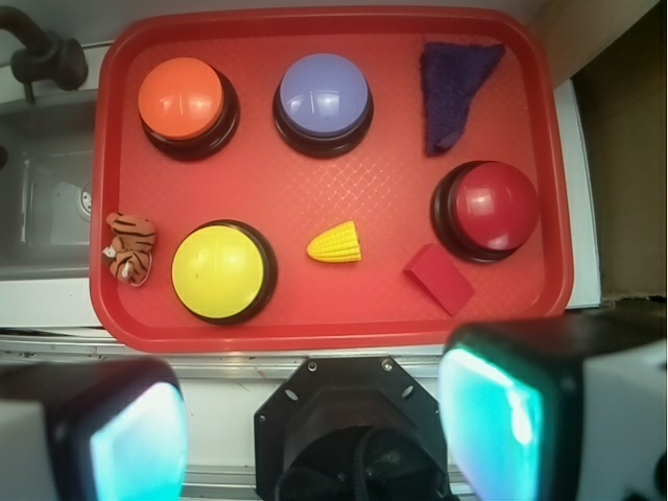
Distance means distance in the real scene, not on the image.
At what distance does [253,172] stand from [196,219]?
0.063 metres

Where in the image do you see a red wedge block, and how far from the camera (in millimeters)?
(439, 277), 284 millimeters

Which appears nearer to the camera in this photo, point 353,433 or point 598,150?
point 353,433

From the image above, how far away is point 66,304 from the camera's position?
29.0cm

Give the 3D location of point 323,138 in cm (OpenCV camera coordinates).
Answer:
(0.5, -9.5, 27.8)

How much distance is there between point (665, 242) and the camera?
0.236 m

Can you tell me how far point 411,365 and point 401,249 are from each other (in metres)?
0.099

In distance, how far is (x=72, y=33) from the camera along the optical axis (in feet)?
0.959

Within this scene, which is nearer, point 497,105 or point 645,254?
point 645,254

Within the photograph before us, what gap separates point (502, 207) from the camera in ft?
0.877

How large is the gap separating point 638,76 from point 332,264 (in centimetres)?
29.2

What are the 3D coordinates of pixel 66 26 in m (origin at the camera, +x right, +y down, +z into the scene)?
(-0.231, -0.211, 0.285)

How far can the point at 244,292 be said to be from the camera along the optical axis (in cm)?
26.4

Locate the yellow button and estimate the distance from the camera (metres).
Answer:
[216,270], 0.259 metres

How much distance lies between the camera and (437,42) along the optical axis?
0.297 metres

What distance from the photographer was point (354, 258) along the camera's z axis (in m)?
0.279

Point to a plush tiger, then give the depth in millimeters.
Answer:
(129, 246), 262 millimeters

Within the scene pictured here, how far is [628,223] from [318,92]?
0.282 metres

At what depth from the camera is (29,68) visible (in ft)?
0.883

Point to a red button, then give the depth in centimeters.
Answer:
(483,205), 26.8 centimeters

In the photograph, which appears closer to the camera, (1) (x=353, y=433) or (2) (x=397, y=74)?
(1) (x=353, y=433)

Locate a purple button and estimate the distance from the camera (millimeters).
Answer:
(324, 97), 266 millimeters

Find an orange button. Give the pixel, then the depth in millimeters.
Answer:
(185,99), 263 millimeters
